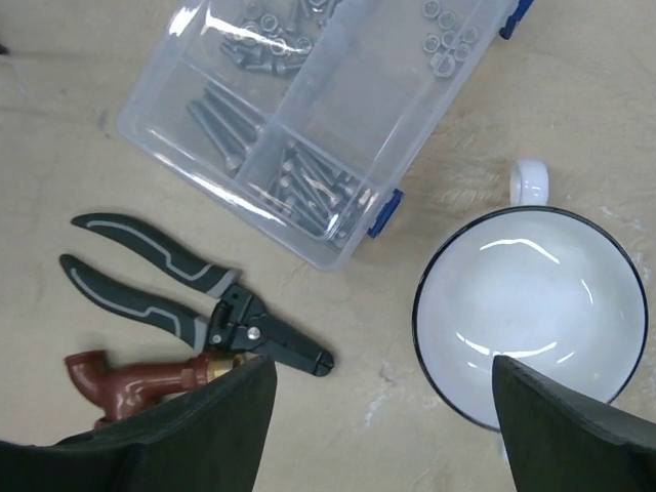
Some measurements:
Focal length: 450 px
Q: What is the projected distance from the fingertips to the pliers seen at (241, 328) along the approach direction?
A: 8.1cm
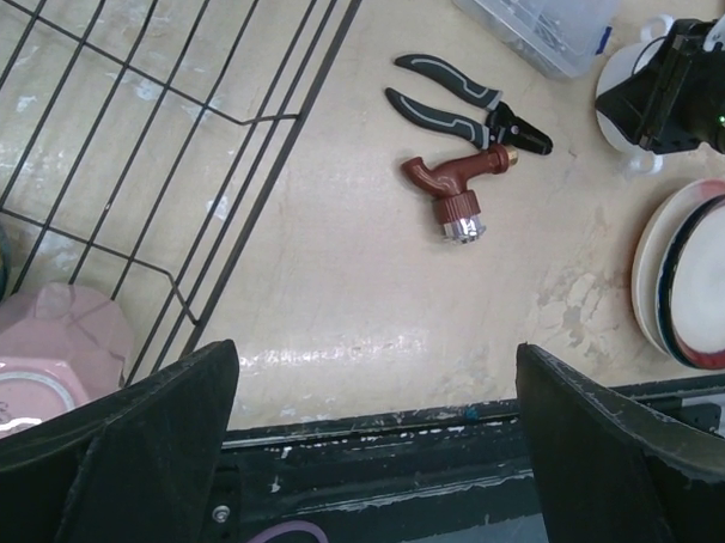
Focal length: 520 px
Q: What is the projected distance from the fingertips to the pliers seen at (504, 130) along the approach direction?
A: 32.5cm
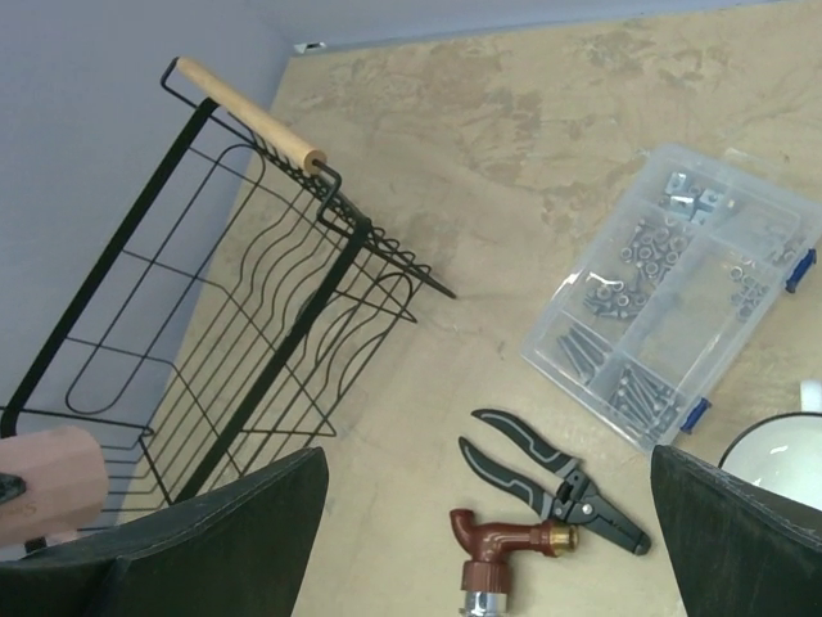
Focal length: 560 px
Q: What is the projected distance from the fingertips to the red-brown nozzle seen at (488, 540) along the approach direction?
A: 11.8cm
